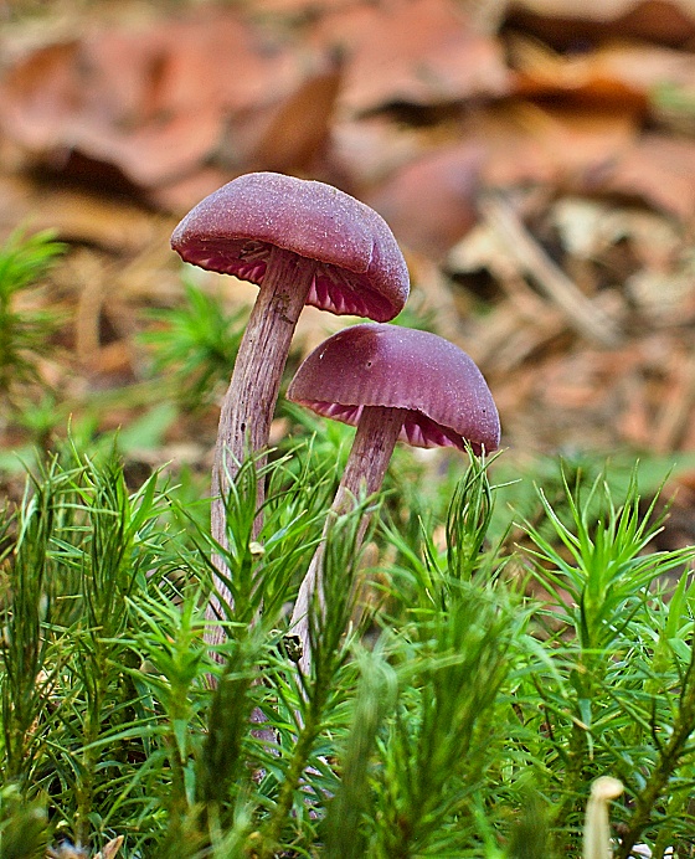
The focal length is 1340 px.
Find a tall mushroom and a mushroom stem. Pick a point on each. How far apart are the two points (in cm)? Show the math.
Tall mushroom: at (287, 281), depth ~ 19.3 cm
Mushroom stem: at (255, 391), depth ~ 19.3 cm
Difference across the image ~ 1.7 cm
Depth difference = 19.3 - 19.3 = 0.0 cm
Straight-line distance = sqrt(difference across the image**2 + depth difference**2) = sqrt(1.7**2 + 0.0**2) = 1.7 cm
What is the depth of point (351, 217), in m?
0.18
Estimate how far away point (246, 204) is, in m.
0.18
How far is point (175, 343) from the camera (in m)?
0.26
